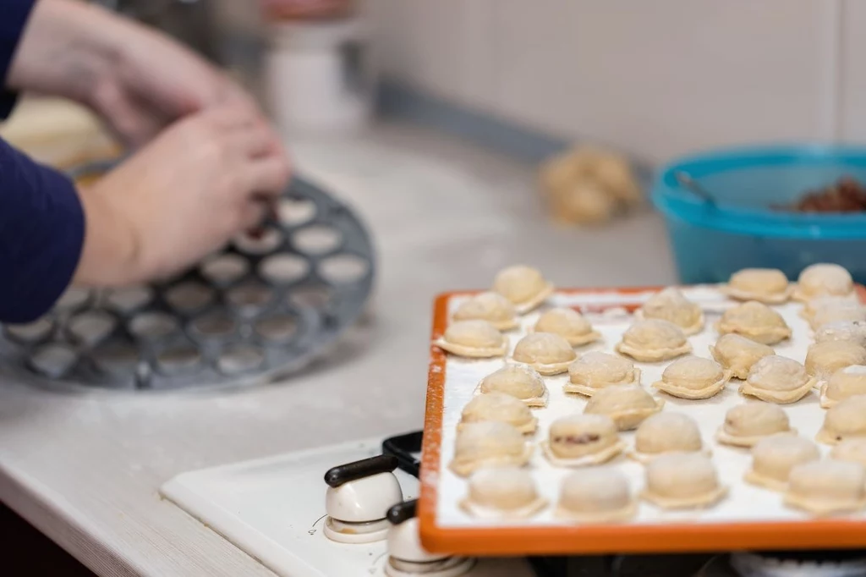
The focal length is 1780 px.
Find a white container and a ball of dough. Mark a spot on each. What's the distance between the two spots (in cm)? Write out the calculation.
White container: pixel (320, 76), depth ≈ 187.4 cm
Ball of dough: pixel (596, 497), depth ≈ 84.9 cm
Gap across the image ≈ 37.7 cm
Depth gap = 187.4 - 84.9 = 102.5 cm
Straight-line distance = sqrt(gap across the image^2 + depth gap^2) = sqrt(37.7^2 + 102.5^2) = 109.2 cm
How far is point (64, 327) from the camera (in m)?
1.282
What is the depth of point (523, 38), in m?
1.757
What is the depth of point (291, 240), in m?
1.380
